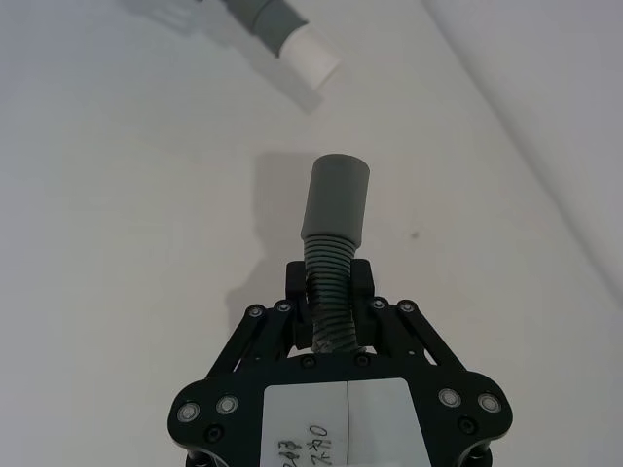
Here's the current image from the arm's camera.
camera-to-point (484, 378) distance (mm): 109
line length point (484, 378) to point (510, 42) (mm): 306
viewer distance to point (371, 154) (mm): 247
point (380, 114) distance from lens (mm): 260
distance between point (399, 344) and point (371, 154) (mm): 147
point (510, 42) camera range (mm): 312
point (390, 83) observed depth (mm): 272
